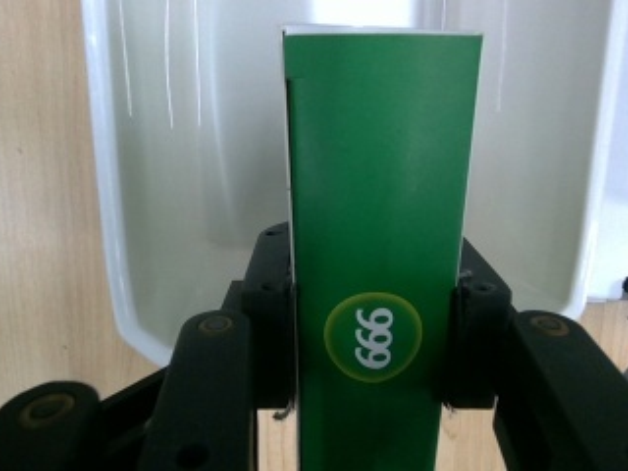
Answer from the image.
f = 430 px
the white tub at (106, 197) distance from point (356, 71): 100 mm.
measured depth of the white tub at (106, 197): 135 mm.
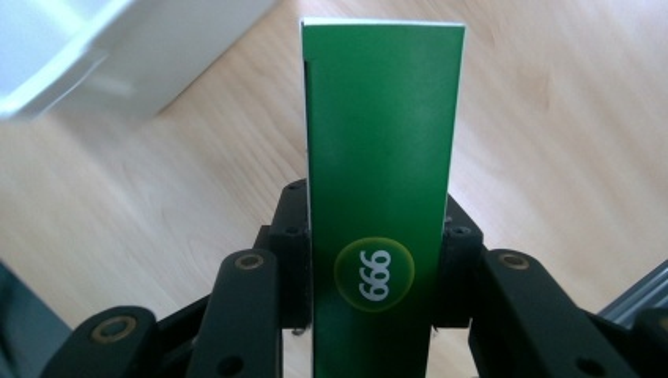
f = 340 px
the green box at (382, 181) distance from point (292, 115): 207 mm.
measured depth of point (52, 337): 276 mm.
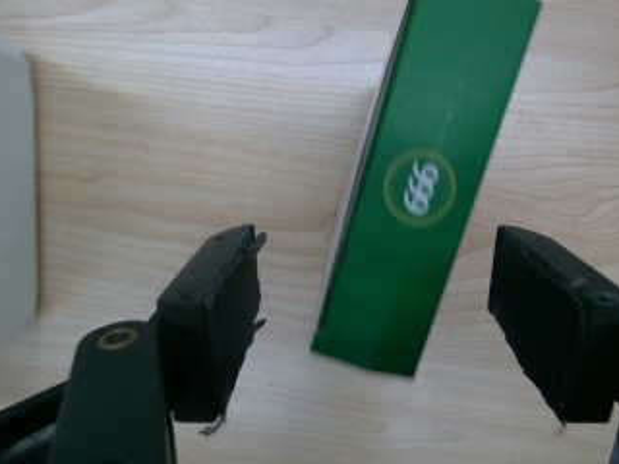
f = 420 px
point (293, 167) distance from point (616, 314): 188 mm.
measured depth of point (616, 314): 64 mm.
